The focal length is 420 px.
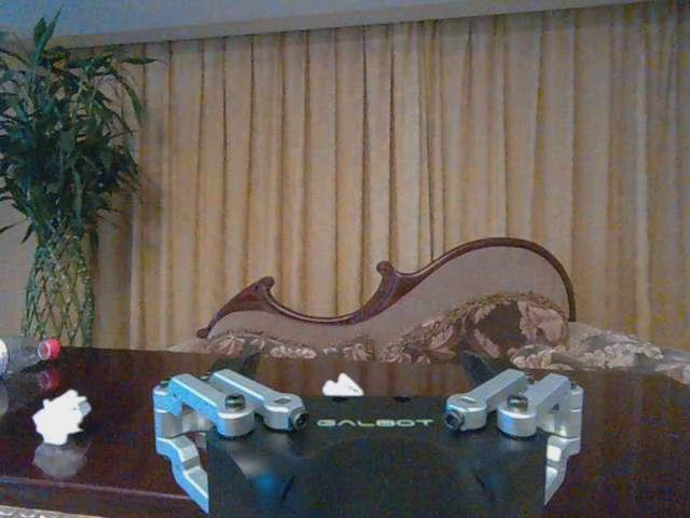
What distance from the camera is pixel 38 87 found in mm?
1977

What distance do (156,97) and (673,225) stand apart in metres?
3.08

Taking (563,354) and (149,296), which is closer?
(563,354)

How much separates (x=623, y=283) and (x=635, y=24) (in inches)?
54.98

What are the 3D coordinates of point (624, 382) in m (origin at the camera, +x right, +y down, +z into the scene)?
(0.424, 0.180, 0.625)

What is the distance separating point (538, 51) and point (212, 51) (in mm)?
1918

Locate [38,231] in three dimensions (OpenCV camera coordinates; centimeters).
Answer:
(-143.4, -14.5, 198.0)

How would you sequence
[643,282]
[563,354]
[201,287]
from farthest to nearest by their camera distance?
[201,287] → [643,282] → [563,354]

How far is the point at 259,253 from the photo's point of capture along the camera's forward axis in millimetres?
2562

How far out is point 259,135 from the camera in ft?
8.38

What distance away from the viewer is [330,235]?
8.137 ft

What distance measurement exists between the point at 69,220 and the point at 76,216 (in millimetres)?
172

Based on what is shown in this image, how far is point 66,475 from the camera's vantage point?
0.37 metres

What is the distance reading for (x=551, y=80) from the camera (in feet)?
7.59

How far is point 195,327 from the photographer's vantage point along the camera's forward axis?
264.0 centimetres

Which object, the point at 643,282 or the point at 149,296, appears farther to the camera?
the point at 149,296

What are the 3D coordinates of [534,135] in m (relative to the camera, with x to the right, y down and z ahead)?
(1.073, -0.702, 2.327)

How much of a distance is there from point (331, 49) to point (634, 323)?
2278mm

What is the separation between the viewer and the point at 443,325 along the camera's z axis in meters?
1.63

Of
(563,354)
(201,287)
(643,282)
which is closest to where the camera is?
(563,354)

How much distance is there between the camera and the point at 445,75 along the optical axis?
7.880ft

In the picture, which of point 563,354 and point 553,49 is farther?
point 553,49

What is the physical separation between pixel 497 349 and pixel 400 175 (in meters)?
1.20
